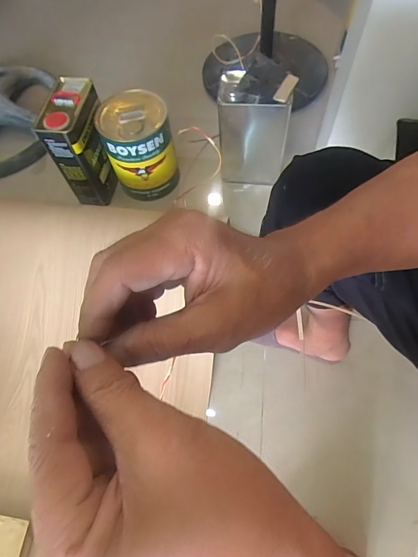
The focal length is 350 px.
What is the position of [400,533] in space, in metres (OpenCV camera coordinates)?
(0.326, 0.436, 0.600)

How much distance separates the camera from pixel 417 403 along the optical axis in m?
0.700

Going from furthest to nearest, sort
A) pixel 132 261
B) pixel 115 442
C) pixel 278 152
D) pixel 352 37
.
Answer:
pixel 278 152
pixel 352 37
pixel 132 261
pixel 115 442

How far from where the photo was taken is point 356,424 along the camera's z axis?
0.695 meters

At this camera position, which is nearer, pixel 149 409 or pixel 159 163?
pixel 149 409

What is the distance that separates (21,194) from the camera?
1042 millimetres

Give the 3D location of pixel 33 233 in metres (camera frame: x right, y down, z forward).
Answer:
(-0.395, -0.102, 0.793)

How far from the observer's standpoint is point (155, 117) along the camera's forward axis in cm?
80.3

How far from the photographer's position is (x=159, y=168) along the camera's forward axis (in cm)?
86.2

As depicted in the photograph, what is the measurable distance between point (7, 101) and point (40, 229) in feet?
1.918

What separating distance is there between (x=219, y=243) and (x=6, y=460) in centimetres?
75.3

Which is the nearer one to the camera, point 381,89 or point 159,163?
point 381,89

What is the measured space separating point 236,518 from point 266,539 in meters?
0.013

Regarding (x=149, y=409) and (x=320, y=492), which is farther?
(x=320, y=492)

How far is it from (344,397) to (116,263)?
2.225 feet

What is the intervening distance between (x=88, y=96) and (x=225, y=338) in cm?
81.7

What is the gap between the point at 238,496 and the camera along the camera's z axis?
124 millimetres

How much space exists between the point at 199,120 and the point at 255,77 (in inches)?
13.98

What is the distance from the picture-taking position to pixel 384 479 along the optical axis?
65.6 centimetres

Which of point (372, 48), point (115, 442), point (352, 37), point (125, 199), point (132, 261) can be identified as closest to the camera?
point (115, 442)

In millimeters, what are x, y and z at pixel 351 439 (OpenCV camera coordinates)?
(277, 313, 685)

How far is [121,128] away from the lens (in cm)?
79.7

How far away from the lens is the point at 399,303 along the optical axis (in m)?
0.353
